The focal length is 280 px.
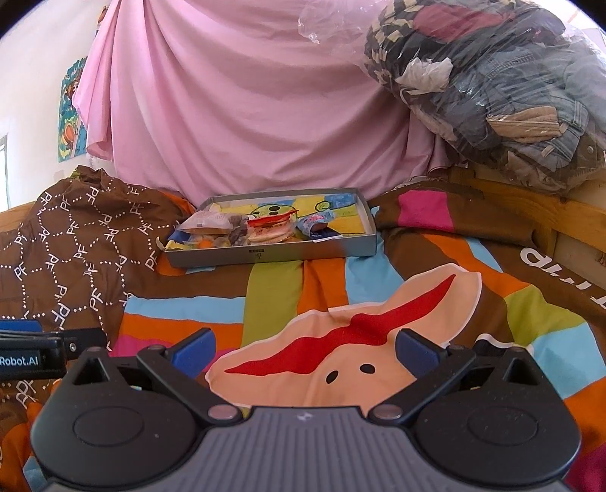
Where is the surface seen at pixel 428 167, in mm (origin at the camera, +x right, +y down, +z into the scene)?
(286, -227, 590)

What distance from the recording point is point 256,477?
38mm

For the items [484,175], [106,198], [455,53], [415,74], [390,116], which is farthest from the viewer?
[390,116]

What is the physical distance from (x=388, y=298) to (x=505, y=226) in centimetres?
22.7

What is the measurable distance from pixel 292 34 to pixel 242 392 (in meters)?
0.762

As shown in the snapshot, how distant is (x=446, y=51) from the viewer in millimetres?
309

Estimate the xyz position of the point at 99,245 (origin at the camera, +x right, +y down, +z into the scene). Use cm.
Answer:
(-37.6, -3.6, 41.1)

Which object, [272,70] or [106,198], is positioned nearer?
[106,198]

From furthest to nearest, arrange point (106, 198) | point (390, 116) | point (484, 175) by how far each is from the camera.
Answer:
point (390, 116) > point (484, 175) > point (106, 198)

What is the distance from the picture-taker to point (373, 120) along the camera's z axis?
60.0 centimetres

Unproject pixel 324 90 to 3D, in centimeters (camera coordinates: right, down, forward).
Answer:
(4.3, -42.0, 58.7)

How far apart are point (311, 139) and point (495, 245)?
44.2cm

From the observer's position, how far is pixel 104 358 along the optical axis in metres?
0.069

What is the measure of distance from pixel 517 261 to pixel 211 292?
1.478ft

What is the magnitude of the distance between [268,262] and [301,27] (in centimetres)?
54.6

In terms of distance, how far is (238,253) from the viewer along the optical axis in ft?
1.416

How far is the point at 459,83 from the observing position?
33.0 centimetres

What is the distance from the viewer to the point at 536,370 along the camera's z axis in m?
0.061

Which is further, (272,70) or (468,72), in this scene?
(272,70)

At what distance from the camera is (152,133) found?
0.566 meters

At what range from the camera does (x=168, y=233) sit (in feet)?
1.644

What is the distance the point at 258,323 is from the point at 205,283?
0.121m

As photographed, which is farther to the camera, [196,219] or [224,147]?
[224,147]
